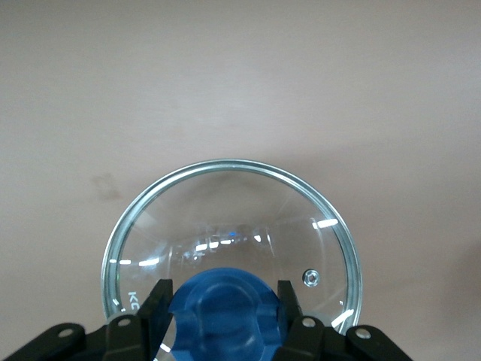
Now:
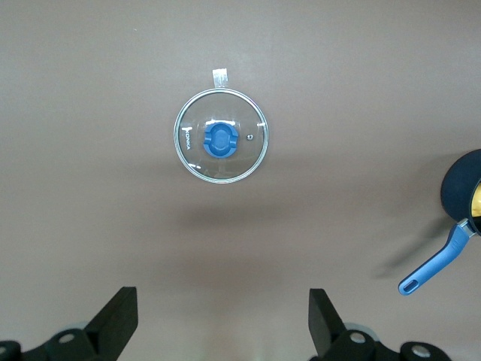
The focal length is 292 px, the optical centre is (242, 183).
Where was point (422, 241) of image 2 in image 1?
out of view
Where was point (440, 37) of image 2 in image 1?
[442, 64]
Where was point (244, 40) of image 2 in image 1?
[130, 125]
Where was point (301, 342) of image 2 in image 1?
out of view
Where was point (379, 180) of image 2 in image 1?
[396, 297]
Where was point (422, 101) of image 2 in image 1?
[438, 165]
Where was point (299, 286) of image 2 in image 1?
out of view
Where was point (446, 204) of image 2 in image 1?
out of view
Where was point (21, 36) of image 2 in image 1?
out of view
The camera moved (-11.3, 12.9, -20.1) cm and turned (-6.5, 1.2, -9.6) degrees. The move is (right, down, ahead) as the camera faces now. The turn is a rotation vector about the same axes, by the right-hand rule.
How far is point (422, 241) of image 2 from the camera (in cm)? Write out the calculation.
In image 1: out of view, so can't triangulate
Estimated depth ~ 60.0 cm
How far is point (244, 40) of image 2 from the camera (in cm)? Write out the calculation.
In image 1: (130, 125)
Lens distortion: small
With the camera's turn undone = (130, 125) rotated by (6.5, -1.2, 9.6) degrees = (134, 70)
Parallax in x = 134 - 244 = -110 px
Pixels from centre = 134 - 242 = -108 px
Depth = (focal length * move right - pixels from centre * move ahead) / parallax = (292 * (-11.3) - (-108) * (-20.1)) / (-110) = (-3299.6 - 2170.8) / (-110) = -5470.4 / (-110) = 49.7 cm
